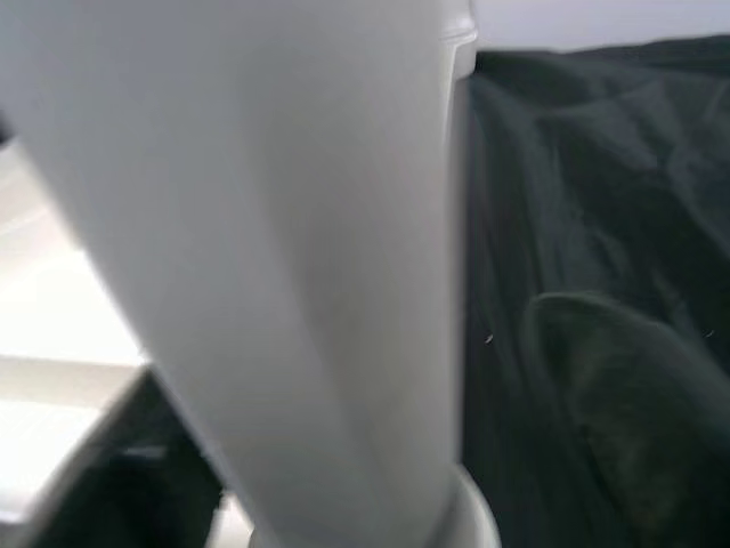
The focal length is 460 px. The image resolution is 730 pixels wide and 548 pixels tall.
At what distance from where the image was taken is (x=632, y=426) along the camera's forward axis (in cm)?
6.9

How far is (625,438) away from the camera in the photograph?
0.070 meters

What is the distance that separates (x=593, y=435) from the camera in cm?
7.4

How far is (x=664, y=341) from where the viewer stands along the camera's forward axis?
7.7 centimetres

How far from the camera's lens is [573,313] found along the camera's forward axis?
0.085 metres

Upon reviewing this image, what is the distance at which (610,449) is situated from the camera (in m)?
0.073
